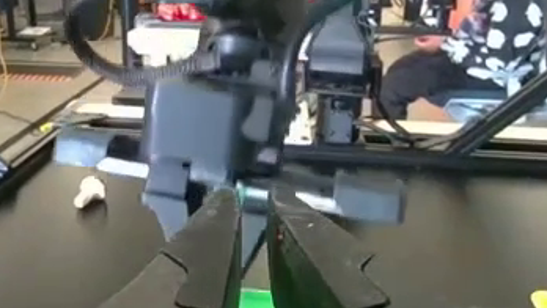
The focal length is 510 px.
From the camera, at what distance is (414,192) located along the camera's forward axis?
0.572 metres

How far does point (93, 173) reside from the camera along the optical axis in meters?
0.564

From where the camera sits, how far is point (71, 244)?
1.406 ft

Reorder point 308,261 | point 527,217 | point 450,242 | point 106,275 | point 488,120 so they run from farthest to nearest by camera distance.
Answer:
1. point 488,120
2. point 527,217
3. point 450,242
4. point 106,275
5. point 308,261

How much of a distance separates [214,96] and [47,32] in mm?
4893

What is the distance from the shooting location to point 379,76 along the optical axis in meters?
0.619

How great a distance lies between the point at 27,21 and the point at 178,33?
344.0 centimetres

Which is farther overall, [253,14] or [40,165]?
[40,165]

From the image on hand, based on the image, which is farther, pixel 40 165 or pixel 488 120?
pixel 488 120

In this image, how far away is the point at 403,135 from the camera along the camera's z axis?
0.678 m

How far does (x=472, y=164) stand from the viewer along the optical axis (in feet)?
2.090

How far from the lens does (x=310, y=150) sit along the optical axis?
0.640 meters

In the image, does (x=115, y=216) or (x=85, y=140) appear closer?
(x=85, y=140)

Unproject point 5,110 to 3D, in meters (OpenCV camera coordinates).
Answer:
(-1.844, -0.295, 3.292)

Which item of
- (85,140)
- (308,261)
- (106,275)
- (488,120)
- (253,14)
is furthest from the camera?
(488,120)

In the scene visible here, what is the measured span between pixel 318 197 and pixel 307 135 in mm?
420

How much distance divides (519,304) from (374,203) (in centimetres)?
22.7

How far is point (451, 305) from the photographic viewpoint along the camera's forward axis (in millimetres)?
394

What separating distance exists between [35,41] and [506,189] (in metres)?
4.734

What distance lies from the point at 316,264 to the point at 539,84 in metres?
0.621

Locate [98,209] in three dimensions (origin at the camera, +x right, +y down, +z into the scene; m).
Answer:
(-0.173, 0.055, 0.488)

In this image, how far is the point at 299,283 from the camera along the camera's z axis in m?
0.079

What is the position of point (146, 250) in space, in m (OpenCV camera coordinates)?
(-0.109, 0.082, 0.430)
